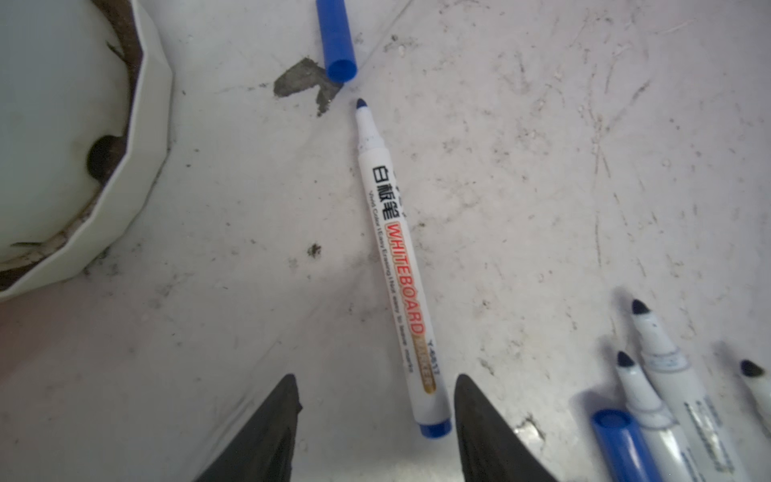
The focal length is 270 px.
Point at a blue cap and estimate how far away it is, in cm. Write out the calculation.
Pixel: (337, 41)
Endpoints: (321, 43), (351, 39)
Span in the image = √((351 - 321)² + (43 - 39)²) = 30 px
Physical span ≈ 1.3 cm
Depth = focal length · physical span / span in the image = 270 · 1.3 / 30 = 11.7 cm
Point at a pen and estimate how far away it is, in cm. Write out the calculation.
Pixel: (394, 258)
Endpoints: (383, 271), (417, 264)
Span in the image = √((417 - 383)² + (271 - 264)²) = 35 px
Physical span ≈ 1.3 cm
Depth = focal length · physical span / span in the image = 270 · 1.3 / 35 = 10.0 cm
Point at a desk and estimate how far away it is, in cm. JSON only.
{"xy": [563, 188], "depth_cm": 11.6}
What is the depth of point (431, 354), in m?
0.10
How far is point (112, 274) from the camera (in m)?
0.12
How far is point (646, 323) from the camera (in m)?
0.10
